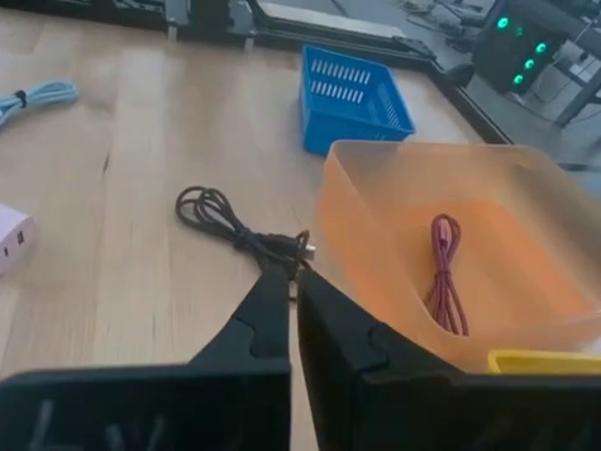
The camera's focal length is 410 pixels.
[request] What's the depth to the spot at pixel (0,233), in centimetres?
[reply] 23.6 cm.
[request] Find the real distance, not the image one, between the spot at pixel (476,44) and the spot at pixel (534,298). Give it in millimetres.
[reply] 3792 mm.
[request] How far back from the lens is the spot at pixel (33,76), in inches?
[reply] 15.5 in.
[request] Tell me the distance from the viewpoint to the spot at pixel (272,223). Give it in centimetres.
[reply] 35.3 cm.
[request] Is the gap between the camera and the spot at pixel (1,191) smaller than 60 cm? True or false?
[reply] True.
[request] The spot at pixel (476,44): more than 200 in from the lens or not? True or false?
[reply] False.
